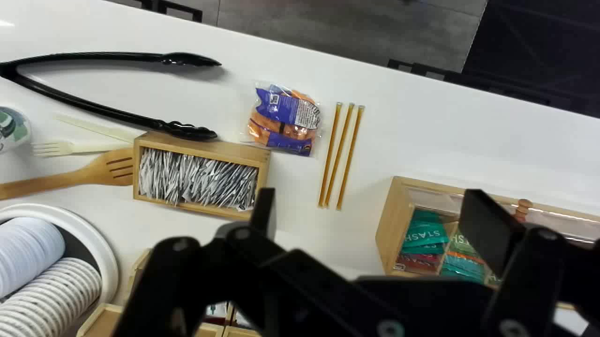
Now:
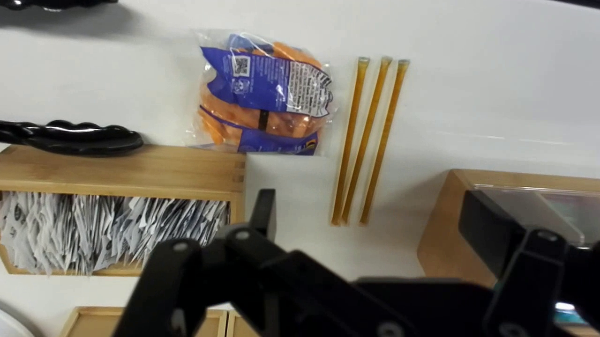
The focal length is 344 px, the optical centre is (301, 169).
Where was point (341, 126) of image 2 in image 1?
[326, 141]
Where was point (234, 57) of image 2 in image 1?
[271, 95]
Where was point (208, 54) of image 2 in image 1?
[259, 92]
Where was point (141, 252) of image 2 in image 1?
[206, 193]
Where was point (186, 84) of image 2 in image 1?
[244, 108]
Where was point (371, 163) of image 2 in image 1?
[343, 165]
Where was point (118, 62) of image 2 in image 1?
[213, 94]
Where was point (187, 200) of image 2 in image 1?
[237, 164]
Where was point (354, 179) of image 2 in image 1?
[333, 175]
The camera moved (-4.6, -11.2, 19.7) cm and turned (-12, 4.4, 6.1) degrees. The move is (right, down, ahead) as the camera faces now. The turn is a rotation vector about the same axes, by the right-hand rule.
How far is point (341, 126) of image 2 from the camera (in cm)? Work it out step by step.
In image 1: (326, 141)
Lens distortion: small
With the camera's turn undone = (326, 141) rotated by (12, -4.4, -6.1) degrees = (293, 65)
Parallax in y = 65 - 126 = -61 px
Pixels from centre = 65 - 169 = -104 px
Depth = (focal length * move down - pixels from centre * move ahead) / parallax = (344 * (-11.2) - (-104) * 19.7) / (-61) = (-3852.8 - (-2048.8)) / (-61) = -1804 / (-61) = 29.6 cm
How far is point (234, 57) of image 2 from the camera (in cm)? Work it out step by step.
In image 1: (271, 95)
Lens distortion: small
With the camera's turn undone = (271, 95) rotated by (12, -4.4, -6.1) degrees = (229, 19)
Parallax in y = 19 - 57 = -38 px
Pixels from centre = 19 - 169 = -150 px
Depth = (focal length * move down - pixels from centre * move ahead) / parallax = (344 * (-11.2) - (-150) * 19.7) / (-38) = (-3852.8 - (-2955)) / (-38) = -897.8 / (-38) = 23.6 cm
